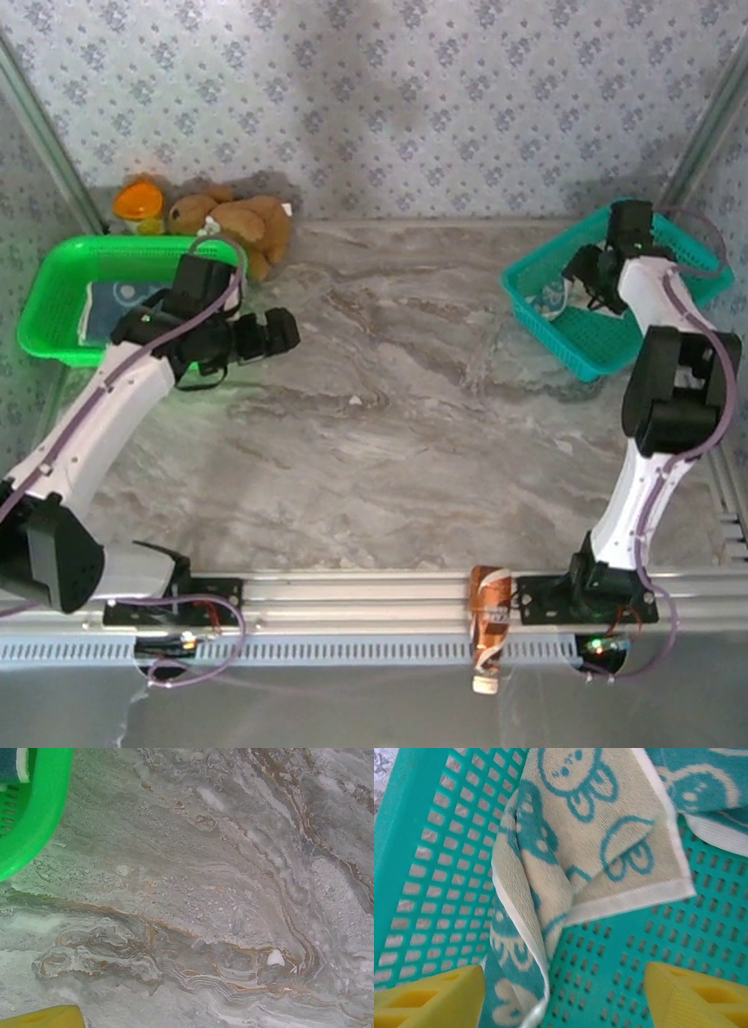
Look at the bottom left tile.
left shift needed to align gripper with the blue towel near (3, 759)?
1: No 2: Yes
2
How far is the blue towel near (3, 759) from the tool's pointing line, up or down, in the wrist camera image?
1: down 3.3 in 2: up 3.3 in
2
